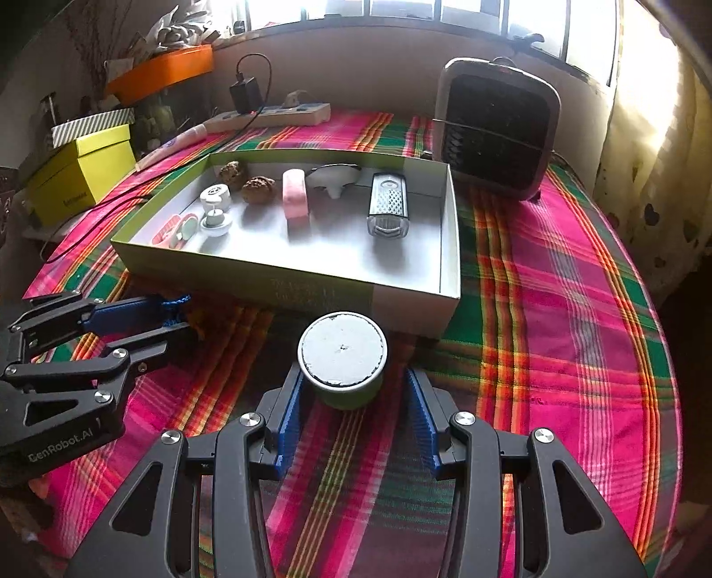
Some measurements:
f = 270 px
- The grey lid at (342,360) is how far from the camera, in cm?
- Around 9.8 cm
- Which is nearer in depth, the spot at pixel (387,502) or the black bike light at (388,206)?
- The spot at pixel (387,502)
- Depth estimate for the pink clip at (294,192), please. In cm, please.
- Around 18.8 cm
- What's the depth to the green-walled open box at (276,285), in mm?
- Around 131 mm
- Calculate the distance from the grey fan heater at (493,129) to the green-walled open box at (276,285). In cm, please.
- Around 22.0 cm
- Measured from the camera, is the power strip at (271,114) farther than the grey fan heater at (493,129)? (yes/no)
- Yes
